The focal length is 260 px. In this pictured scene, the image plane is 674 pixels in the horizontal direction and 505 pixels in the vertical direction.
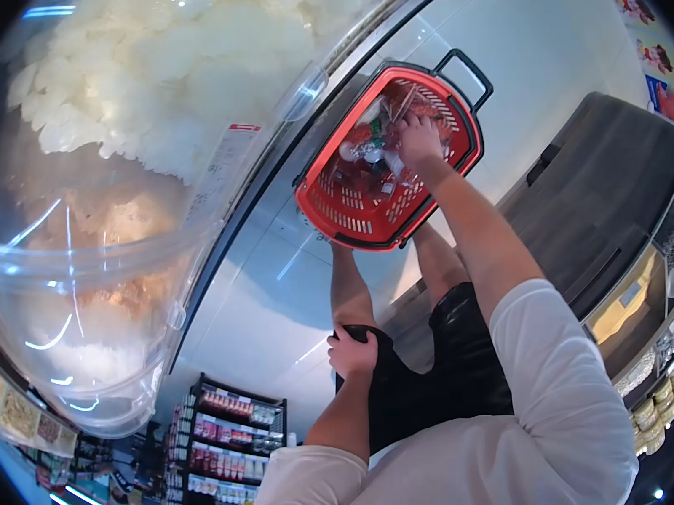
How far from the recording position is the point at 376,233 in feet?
2.392

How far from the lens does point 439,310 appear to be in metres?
0.566

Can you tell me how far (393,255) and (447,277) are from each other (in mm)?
550

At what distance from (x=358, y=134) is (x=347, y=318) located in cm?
48.1

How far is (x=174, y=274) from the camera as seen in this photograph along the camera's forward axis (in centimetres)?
34.1

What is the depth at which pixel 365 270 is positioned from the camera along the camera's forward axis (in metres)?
1.184

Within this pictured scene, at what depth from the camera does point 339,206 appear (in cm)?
78.0

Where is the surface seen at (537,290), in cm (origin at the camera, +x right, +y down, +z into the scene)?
(19.7, 3.7, 19.7)

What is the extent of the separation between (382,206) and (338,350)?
455 millimetres

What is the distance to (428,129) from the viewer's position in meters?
0.461

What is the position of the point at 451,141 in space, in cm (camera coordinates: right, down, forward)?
(30.8, -30.1, 60.6)

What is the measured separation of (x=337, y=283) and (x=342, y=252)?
0.424 feet

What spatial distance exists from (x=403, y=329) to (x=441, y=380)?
2.367ft

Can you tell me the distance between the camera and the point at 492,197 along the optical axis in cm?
99.3

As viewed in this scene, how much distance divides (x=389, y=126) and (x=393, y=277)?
0.807 metres

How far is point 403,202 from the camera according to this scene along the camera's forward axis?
2.357 ft

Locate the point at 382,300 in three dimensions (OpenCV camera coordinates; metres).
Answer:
(0.234, 0.244, 1.294)

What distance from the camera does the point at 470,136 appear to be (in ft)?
1.724
